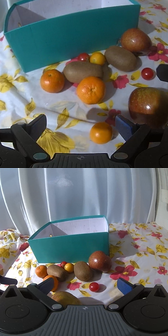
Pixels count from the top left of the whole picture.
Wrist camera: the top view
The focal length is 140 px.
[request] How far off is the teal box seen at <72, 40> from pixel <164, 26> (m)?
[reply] 0.341
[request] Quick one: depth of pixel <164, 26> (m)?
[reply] 0.380
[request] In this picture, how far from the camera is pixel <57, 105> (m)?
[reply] 0.235
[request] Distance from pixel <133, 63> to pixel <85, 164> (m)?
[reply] 0.225
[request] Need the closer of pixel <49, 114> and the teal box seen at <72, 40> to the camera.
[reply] pixel <49, 114>
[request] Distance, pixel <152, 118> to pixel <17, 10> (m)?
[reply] 0.430
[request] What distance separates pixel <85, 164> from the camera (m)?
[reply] 0.056
